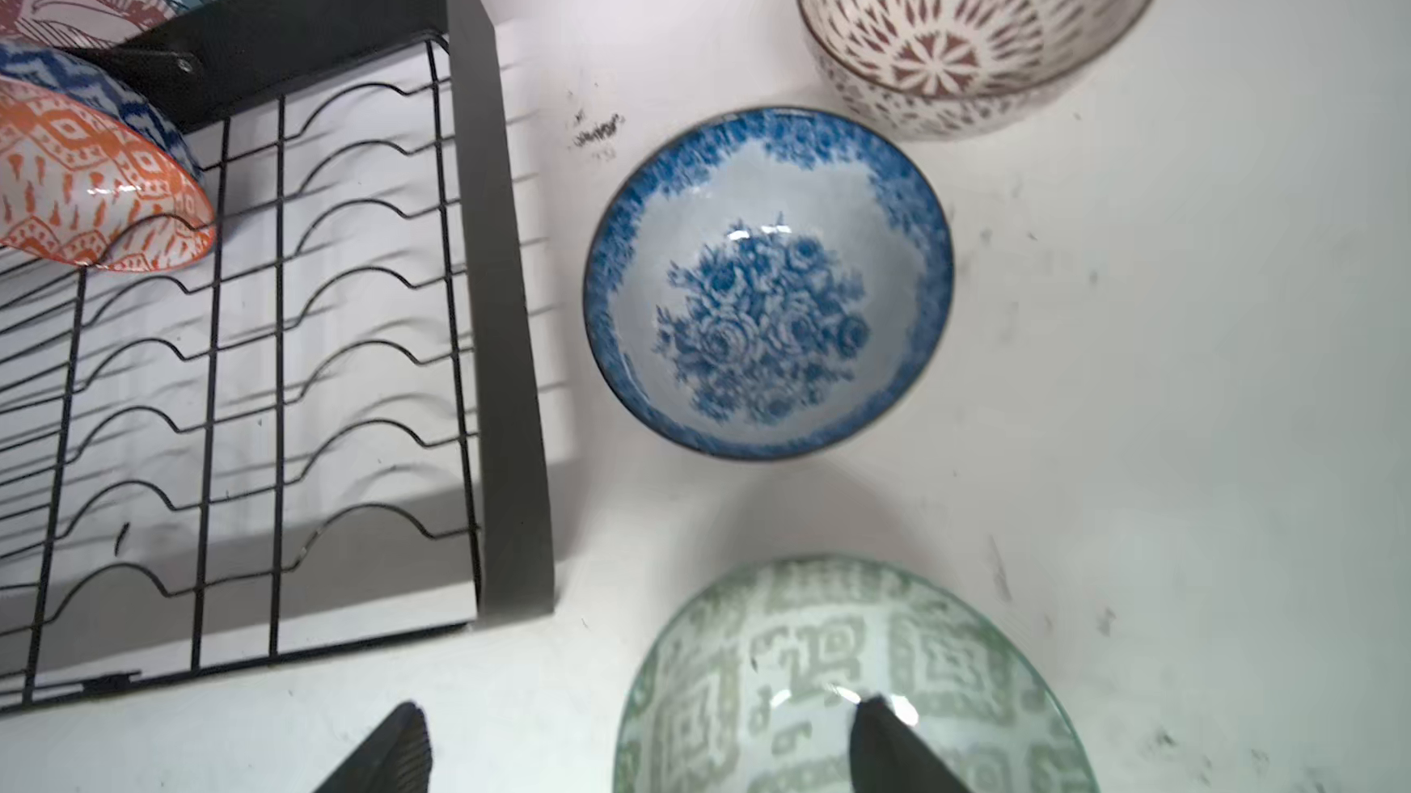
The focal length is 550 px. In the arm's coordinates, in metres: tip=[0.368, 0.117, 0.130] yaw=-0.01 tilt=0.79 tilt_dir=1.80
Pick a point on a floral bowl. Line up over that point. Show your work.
Floral bowl: at (20, 143)
Spot straight below the gripper: (706, 657)
Gap right in the image ≈ -0.329 m
Gap up in the image ≈ 0.226 m
Image right, in the arm's axes = (cos(yaw), sin(yaw)) = (cos(-0.01), sin(-0.01)) = (1.000, -0.010)
Image up, in the arm's axes = (-sin(yaw), cos(yaw)) = (0.010, 1.000)
Move = gap right × image right + gap up × image up = -0.329 × (1.000, -0.010) + 0.226 × (0.010, 1.000) = (-0.327, 0.229) m
New position = tip + move = (0.368, 0.117) + (-0.327, 0.229) = (0.041, 0.346) m
Distance to move = √((-0.327)² + 0.229²) = 0.399 m
Lined up before moving (within 0.02 m)? 0.399 ≥ 0.02, so no
